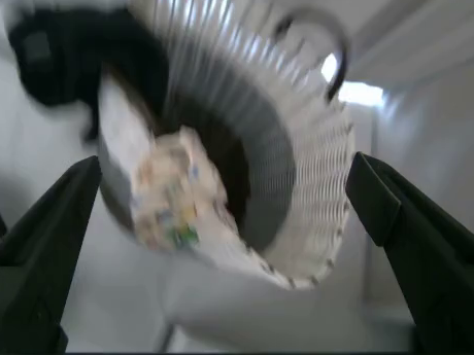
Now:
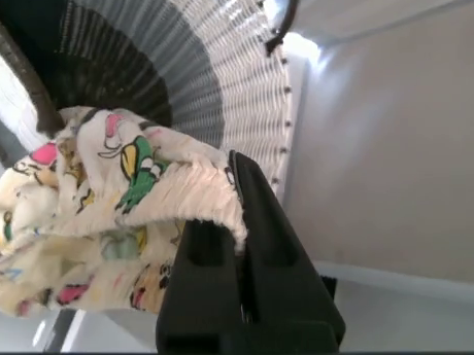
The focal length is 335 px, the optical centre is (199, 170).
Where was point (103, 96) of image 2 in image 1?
hidden
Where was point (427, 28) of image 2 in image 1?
out of view
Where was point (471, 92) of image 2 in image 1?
out of view
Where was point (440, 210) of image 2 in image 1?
out of view
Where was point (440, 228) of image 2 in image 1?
out of view
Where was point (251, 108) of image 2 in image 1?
[319, 149]
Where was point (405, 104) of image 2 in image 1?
out of view
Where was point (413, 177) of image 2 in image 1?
out of view
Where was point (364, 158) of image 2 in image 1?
[449, 196]
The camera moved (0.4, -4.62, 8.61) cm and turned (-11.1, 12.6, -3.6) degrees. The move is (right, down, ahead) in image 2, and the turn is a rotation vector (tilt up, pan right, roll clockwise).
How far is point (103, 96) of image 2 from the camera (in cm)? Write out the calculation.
In image 1: hidden, so can't triangulate
Depth by eye: about 63.2 cm
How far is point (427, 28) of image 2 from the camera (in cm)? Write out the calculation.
In image 1: out of view, so can't triangulate
Depth by eye: about 93.9 cm
